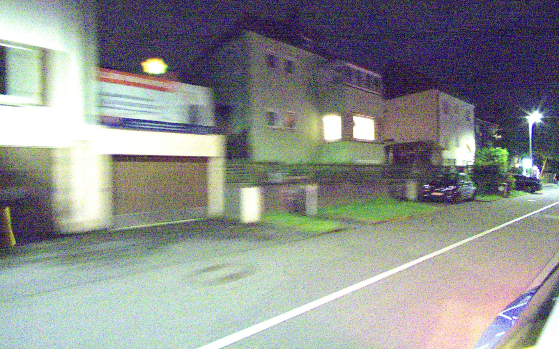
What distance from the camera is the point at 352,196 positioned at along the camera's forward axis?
11.7 metres

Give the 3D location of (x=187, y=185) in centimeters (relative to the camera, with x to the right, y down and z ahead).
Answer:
(-294, 48, 967)

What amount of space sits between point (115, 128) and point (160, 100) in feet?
5.35

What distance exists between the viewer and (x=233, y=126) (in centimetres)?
1443

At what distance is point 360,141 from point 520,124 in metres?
43.8

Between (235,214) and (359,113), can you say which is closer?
(235,214)

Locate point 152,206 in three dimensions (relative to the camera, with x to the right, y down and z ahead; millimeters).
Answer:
(-3821, 1038, 8926)

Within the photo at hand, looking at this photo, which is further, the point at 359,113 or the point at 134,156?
the point at 359,113

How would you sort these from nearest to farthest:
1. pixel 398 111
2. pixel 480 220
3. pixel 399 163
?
pixel 480 220, pixel 399 163, pixel 398 111

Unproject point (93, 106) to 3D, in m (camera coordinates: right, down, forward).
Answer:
(-5.04, -1.72, 8.00)

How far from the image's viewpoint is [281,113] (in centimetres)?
1442

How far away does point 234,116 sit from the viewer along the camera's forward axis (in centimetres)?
1427

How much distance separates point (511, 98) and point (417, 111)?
114 ft

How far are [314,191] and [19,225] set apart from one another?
823 centimetres

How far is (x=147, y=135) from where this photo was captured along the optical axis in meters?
8.70

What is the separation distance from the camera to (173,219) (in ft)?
30.6

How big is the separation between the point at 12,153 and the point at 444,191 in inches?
637

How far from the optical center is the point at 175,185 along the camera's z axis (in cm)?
941

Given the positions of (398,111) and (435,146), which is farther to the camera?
(398,111)

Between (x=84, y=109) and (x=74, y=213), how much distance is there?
264 centimetres

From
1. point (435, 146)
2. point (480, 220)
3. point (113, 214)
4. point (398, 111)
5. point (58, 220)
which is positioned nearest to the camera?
point (58, 220)

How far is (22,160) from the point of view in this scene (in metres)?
6.85

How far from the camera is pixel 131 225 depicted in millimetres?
8544
